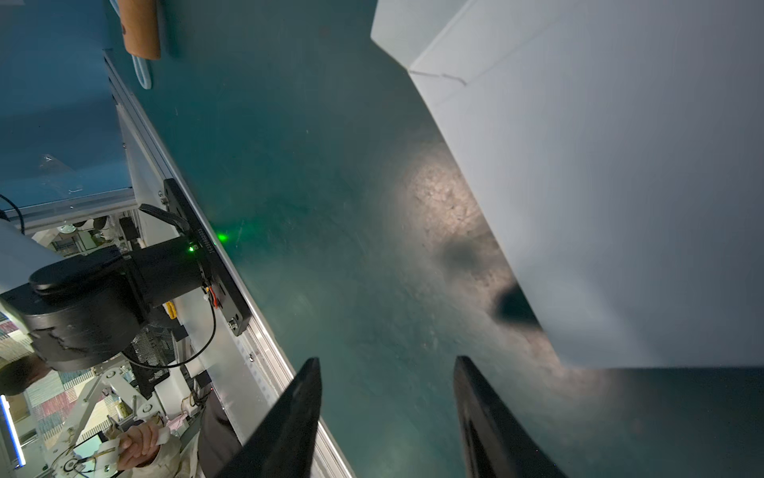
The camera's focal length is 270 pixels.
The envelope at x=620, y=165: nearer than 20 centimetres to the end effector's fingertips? yes
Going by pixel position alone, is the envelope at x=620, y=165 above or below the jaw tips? above
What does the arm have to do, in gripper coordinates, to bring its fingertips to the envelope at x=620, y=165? right: 6.1 centimetres; up: 6.9 centimetres; forward: 0.6 centimetres
